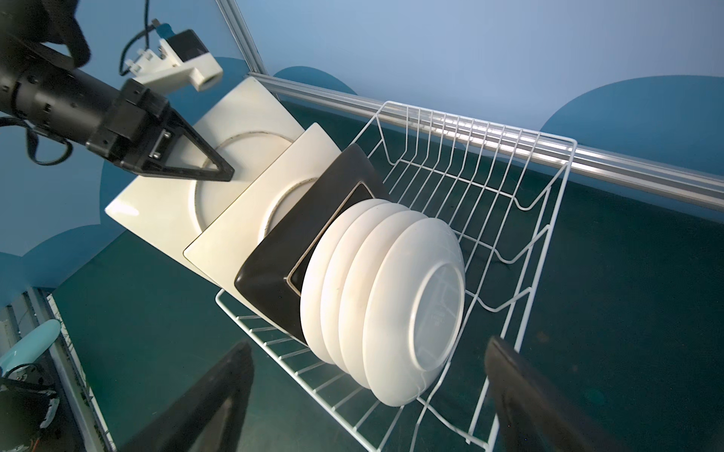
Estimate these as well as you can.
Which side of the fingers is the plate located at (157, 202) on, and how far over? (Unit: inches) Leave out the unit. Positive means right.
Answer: -8.0
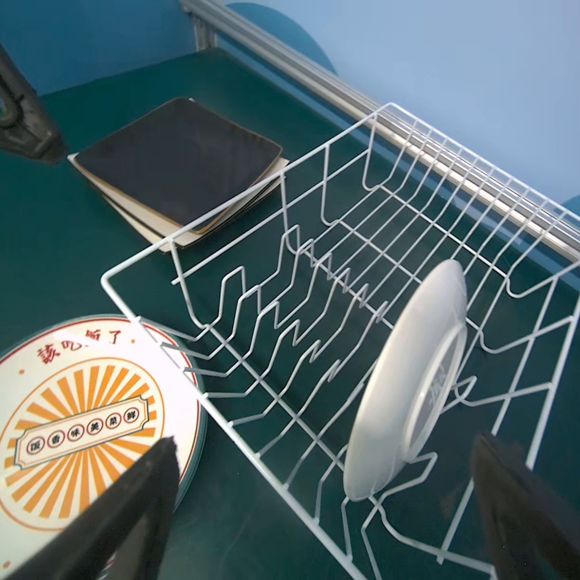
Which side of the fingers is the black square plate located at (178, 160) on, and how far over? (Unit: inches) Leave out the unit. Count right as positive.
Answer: -7.4
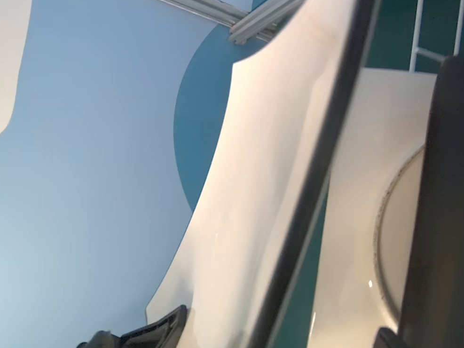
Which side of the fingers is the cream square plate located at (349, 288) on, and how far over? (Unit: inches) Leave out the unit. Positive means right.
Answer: 3.2
